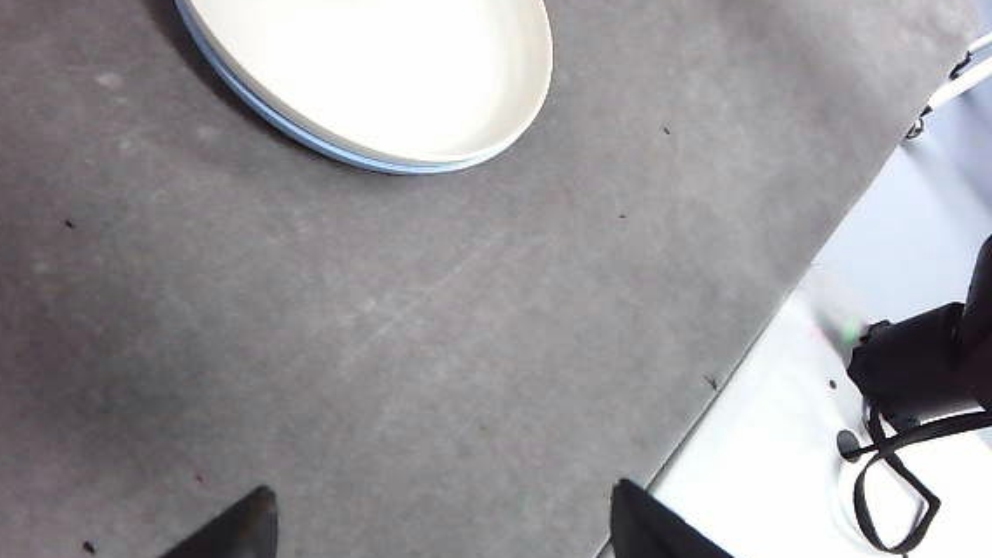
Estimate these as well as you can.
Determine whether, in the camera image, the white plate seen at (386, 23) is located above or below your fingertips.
Above

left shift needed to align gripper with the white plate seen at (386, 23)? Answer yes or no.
Yes

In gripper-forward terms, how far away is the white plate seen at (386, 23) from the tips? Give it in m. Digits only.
0.334

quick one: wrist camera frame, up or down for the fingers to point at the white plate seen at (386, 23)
up

